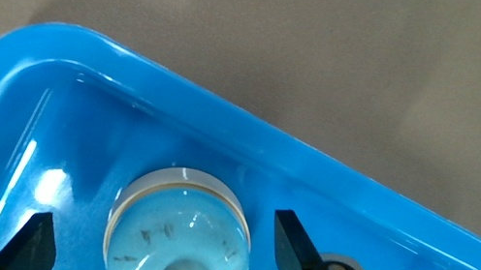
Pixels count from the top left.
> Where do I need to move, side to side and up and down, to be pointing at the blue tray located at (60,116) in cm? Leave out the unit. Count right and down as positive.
(-4.3, -4.5)
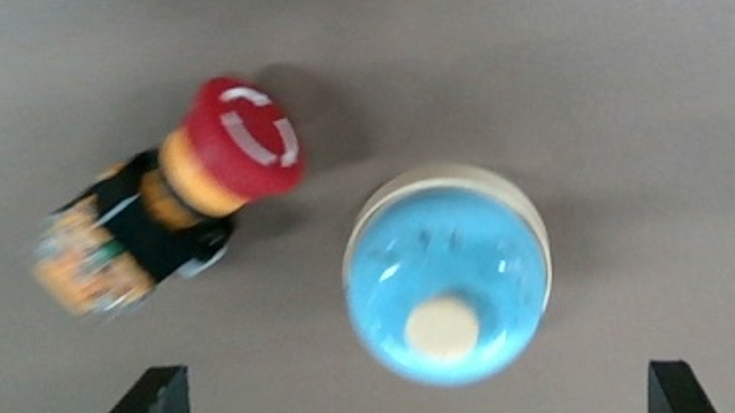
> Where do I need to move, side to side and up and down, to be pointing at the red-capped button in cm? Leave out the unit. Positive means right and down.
(-5.2, -4.4)
